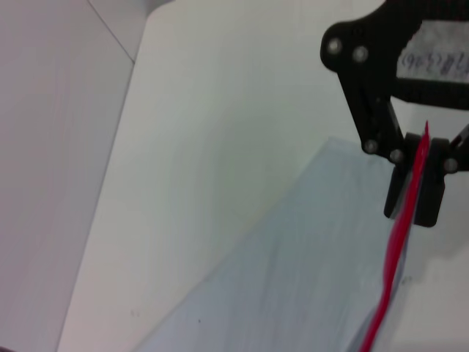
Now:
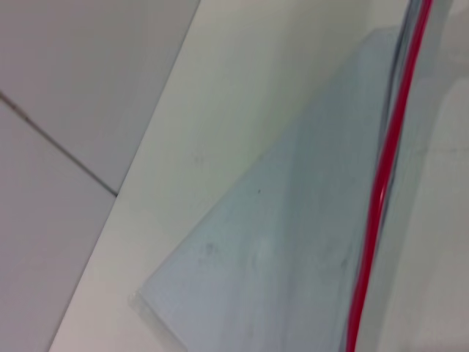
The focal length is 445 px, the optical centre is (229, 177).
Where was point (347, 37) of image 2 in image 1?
[260, 161]
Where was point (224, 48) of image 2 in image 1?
[144, 178]
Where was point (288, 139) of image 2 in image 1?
[220, 281]
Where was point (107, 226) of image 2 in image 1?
out of view
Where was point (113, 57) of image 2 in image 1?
[25, 220]
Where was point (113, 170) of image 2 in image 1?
[41, 341]
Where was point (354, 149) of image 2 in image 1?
[286, 290]
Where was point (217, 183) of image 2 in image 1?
[155, 342]
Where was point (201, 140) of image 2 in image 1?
[133, 289]
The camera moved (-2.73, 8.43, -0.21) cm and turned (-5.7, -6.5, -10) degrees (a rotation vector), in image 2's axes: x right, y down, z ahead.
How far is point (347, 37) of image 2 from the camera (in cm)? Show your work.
In image 1: (260, 161)
Lens distortion: small
With the camera's turn undone = (260, 161) rotated by (5.7, 6.5, 10) degrees = (318, 126)
Parallax in y = 126 - 37 = 89 px
Pixels from centre = 126 - 177 = -51 px
Depth = (focal length · move down - pixels from centre · move ahead) / parallax = (445 · 8.43 - (-51) · (-0.21)) / 89 = (3751.35 - 10.71) / 89 = 3740.64 / 89 = 42.0 cm
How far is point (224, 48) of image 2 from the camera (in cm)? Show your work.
In image 1: (144, 178)
Lens distortion: small
With the camera's turn undone = (144, 178) rotated by (5.7, 6.5, 10) degrees = (200, 124)
Parallax in y = 124 - 48 = 76 px
Pixels from centre = 124 - 177 = -53 px
Depth = (focal length · move down - pixels from centre · move ahead) / parallax = (445 · 8.43 - (-53) · (-0.21)) / 76 = (3751.35 - 11.13) / 76 = 3740.22 / 76 = 49.2 cm
